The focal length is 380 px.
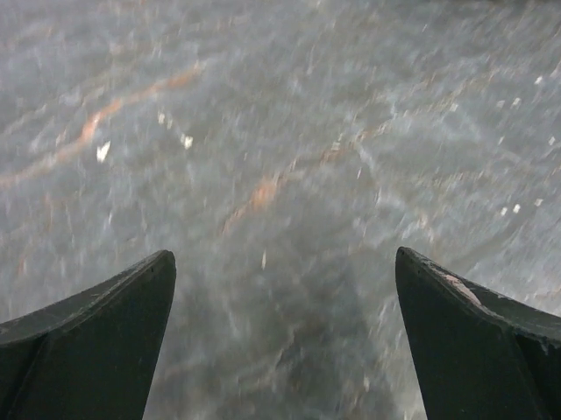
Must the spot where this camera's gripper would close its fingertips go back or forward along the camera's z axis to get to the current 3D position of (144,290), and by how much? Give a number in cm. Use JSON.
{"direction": "back", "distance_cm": 3.1}

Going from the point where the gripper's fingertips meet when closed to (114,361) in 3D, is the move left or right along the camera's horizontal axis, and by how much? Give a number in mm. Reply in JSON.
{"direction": "left", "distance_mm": 44}

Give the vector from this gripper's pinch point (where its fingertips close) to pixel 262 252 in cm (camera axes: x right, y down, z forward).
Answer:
(-1.1, 0.2, 3.8)

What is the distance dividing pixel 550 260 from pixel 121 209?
0.219 m

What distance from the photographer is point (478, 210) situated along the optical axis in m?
0.195

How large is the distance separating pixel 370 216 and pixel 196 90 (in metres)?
0.132

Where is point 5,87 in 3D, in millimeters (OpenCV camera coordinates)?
(-172, -77, 240)

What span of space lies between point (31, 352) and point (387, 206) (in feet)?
0.546

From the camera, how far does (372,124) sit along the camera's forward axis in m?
0.222

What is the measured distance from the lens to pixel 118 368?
0.101 metres

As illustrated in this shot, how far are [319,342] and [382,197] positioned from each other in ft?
0.269

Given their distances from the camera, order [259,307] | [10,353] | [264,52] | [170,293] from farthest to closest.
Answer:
1. [264,52]
2. [259,307]
3. [170,293]
4. [10,353]

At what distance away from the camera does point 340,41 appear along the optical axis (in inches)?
10.03

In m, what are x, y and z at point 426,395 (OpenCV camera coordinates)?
(0.046, 0.059, 0.117)

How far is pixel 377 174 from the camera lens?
206mm

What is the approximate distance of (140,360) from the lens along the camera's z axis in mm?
115

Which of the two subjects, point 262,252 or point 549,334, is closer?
point 549,334

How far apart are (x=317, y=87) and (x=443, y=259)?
0.127 metres

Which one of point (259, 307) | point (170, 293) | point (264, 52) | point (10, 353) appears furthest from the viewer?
point (264, 52)

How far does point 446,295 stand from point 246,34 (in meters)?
0.224

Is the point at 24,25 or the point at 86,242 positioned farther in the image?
the point at 24,25

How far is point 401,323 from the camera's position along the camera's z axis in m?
0.170

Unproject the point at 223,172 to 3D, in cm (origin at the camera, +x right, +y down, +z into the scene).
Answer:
(-3.1, -2.0, 20.8)

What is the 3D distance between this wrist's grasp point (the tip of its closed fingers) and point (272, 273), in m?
0.035

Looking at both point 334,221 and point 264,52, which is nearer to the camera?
point 334,221

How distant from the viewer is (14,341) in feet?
0.226

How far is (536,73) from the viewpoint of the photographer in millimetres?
239
